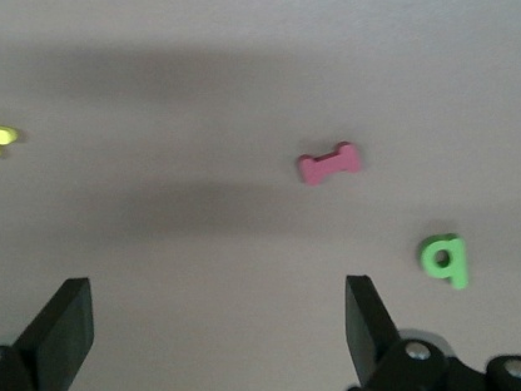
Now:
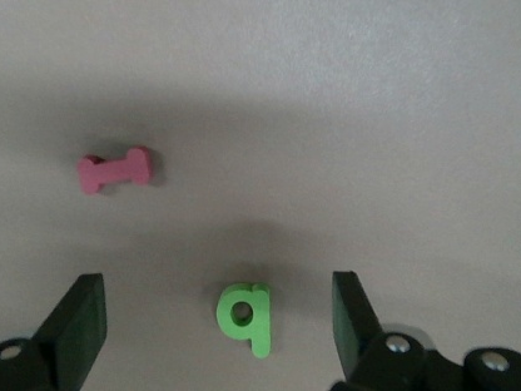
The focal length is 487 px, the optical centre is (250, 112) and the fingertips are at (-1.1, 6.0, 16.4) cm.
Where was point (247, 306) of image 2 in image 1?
[444, 252]
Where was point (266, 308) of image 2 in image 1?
[462, 252]
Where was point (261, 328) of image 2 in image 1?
[459, 268]
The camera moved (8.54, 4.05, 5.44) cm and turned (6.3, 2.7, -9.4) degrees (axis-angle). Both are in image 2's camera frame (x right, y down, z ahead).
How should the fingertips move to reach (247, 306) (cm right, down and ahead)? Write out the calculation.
Match in image 1: (444, 252)
Lens distortion: small
Corrected for the turn = (444, 252) rotated by (-6.3, -2.7, 9.4) degrees = (395, 338)
Disparity in x = 395 - 247 = 148 px
Pixels from centre = 395 - 250 = 145 px
Depth = (focal length * move right - pixels from centre * move ahead) / disparity = (487 * 8.54 - 145 * 5.44) / 148 = (4158.98 - 788.8) / 148 = 3370.18 / 148 = 22.8 cm
Right of the camera = (x - centre x) * depth / focal length = (247 - 250) * 22.8 / 487 = -0.1 cm
Down from the camera = (y - centre y) * depth / focal length = (306 - 112) * 22.8 / 487 = 9.1 cm
Offset = (right, down, depth) - fingertips = (-0.1, 9.1, 22.8) - (-1.1, 6.0, 16.4) = (1.0, 3.1, 6.4) cm
Between the fingers? no
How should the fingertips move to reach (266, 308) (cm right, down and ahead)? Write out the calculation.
Match in image 1: (462, 252)
Lens distortion: small
Corrected for the turn = (462, 252) rotated by (-6.3, -2.7, 9.4) degrees = (413, 341)
Disparity in x = 413 - 266 = 147 px
Pixels from centre = 413 - 250 = 163 px
Depth = (focal length * move right - pixels from centre * move ahead) / disparity = (487 * 8.54 - 163 * 5.44) / 147 = (4158.98 - 886.72) / 147 = 3272.26 / 147 = 22.3 cm
Right of the camera = (x - centre x) * depth / focal length = (266 - 250) * 22.3 / 487 = 0.7 cm
Down from the camera = (y - centre y) * depth / focal length = (308 - 112) * 22.3 / 487 = 9.0 cm
Offset = (right, down, depth) - fingertips = (0.7, 9.0, 22.3) - (-1.1, 6.0, 16.4) = (1.8, 3.0, 5.9) cm
Between the fingers? no
